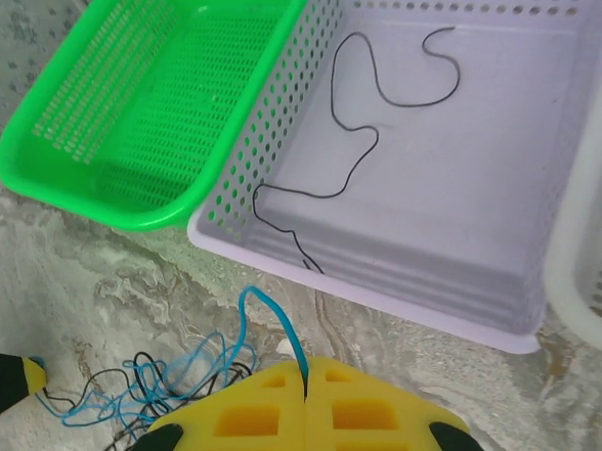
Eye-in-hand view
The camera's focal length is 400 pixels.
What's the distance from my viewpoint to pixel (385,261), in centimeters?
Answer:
It's roughly 34.2 centimeters from the lens.
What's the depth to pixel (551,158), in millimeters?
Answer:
The camera is 331 millimeters from pixel (551,158).
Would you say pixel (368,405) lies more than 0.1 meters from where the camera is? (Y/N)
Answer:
N
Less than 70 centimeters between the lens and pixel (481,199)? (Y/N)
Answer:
Y
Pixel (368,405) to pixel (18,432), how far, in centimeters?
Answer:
roughly 44.5 centimeters
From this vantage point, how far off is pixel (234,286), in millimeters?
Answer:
Approximately 373 millimeters.
